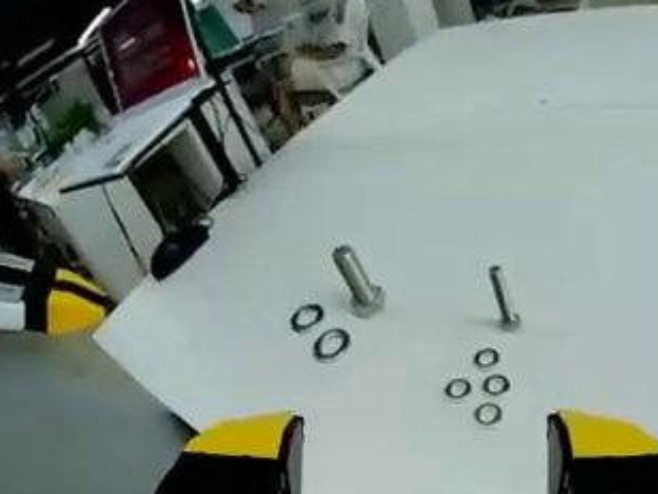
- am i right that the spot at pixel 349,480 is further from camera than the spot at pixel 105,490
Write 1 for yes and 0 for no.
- 0
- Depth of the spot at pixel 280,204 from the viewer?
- 67.9 centimetres.
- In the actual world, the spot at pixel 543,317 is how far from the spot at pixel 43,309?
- 37.6 centimetres.
